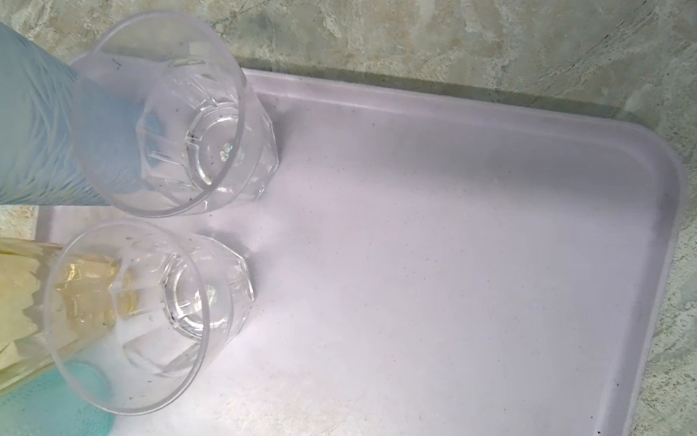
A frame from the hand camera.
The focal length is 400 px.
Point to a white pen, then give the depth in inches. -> Not in this picture
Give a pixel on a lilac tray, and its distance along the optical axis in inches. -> [455, 273], 9.5 inches
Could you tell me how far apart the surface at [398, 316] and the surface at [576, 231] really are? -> 4.2 inches
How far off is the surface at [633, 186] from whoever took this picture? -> 9.3 inches
